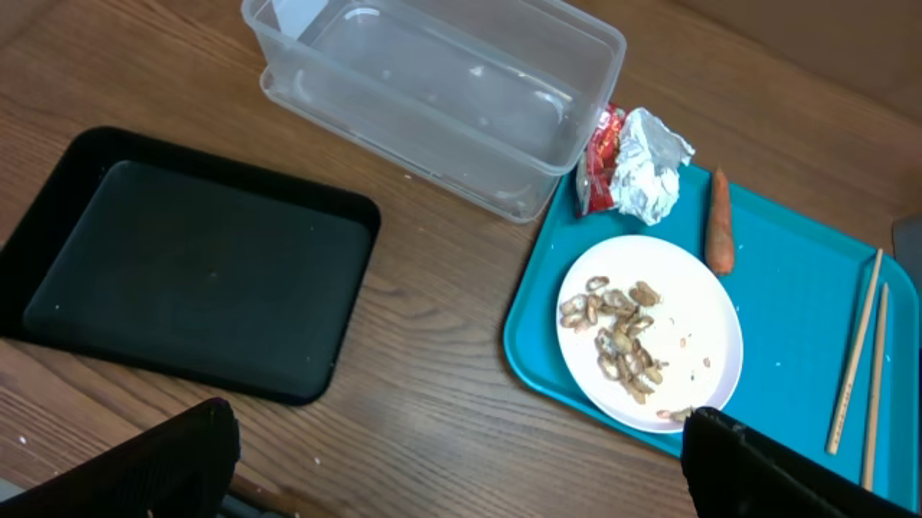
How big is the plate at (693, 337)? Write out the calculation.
Real size ≈ 17.1 cm
Edges: (599, 243), (688, 404)
Apparent size = √((688 - 599)² + (404 - 243)²) = 184 px
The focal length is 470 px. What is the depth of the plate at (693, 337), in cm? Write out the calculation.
Depth = focal length × real size / apparent size = 470 × 17.1 / 184 = 43.7 cm
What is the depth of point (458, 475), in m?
0.386
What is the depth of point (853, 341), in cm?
48.8
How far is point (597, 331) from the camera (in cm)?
43.9
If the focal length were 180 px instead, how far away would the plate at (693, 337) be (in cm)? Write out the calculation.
Depth = focal length × real size / apparent size = 180 × 17.1 / 184 = 16.7 cm
